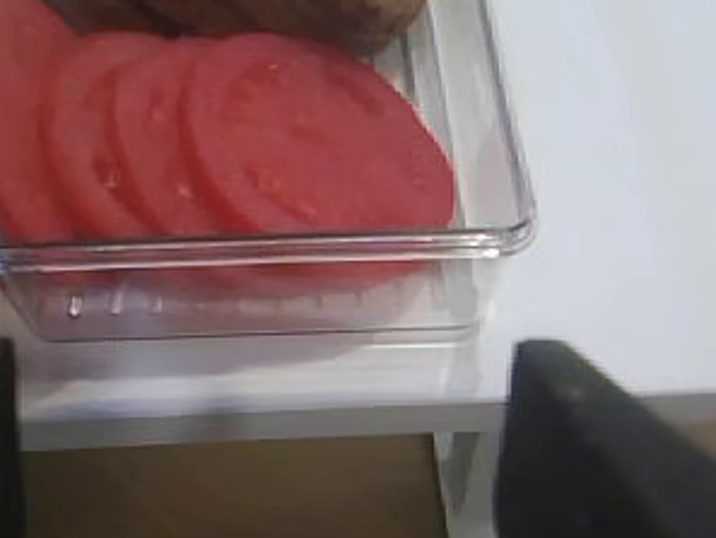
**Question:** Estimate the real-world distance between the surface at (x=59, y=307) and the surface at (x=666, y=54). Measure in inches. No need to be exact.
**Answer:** The distance is about 8 inches.

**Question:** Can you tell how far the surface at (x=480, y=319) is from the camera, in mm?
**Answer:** Approximately 320 millimeters.

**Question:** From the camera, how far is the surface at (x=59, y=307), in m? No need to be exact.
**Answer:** Somewhere near 0.29 meters.

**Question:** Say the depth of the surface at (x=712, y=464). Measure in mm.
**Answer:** Looks like 95 millimeters.

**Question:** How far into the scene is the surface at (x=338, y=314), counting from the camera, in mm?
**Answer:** It's roughly 304 millimeters from the lens.

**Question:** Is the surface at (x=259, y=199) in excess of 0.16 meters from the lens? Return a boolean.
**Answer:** true

